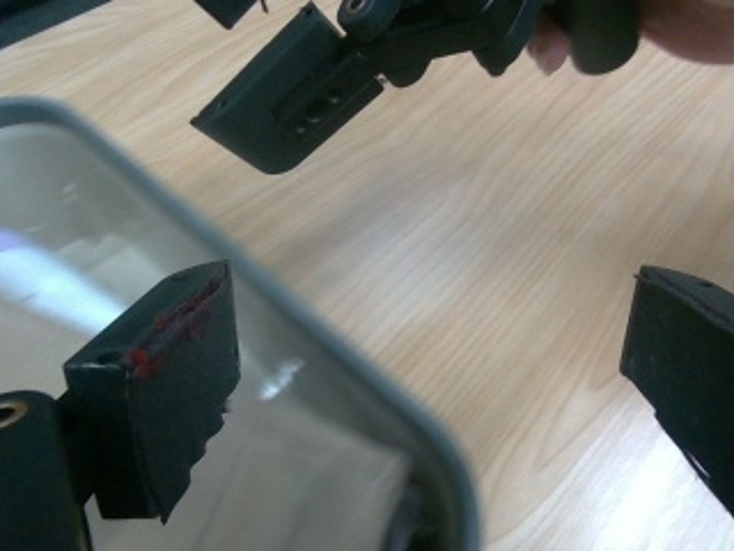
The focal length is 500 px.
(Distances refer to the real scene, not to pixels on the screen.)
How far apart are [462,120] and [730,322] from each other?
293 millimetres

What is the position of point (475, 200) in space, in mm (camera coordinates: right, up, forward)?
(67, 46, 303)

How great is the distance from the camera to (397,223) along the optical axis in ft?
0.964

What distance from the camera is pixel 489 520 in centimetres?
20.8

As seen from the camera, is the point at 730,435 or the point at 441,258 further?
the point at 441,258

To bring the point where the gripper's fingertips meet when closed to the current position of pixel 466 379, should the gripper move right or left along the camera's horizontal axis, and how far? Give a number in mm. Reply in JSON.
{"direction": "right", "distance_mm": 35}

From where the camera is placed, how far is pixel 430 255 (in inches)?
11.08

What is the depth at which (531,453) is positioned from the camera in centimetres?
22.2

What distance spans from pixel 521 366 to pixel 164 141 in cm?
26.6

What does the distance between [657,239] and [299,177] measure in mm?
219

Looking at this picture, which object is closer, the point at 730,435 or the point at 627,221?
the point at 730,435

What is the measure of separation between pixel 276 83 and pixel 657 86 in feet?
1.179

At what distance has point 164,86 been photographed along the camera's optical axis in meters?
0.366

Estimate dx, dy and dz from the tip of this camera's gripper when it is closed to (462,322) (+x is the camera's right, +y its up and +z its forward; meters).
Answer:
(0.036, -0.017, 0.145)

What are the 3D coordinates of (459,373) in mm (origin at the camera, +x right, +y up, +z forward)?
(46, -48, 243)

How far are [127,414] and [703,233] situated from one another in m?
0.324

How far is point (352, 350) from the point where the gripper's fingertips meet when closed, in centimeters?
5.0

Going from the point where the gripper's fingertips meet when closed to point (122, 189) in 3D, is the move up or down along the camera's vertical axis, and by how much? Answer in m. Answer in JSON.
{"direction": "up", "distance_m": 0.046}

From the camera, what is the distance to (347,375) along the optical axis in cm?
15.9

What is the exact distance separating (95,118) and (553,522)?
0.370m

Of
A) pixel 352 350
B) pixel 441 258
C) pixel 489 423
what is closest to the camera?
pixel 352 350

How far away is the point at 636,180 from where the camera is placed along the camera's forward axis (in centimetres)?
31.1

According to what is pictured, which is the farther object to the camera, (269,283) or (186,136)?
(186,136)

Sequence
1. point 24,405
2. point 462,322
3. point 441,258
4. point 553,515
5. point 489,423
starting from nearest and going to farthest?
point 24,405 < point 553,515 < point 489,423 < point 462,322 < point 441,258

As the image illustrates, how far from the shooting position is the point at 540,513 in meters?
0.209

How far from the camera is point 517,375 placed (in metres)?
0.242

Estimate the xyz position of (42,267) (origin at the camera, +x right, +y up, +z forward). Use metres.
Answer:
(-0.125, 0.003, 0.195)
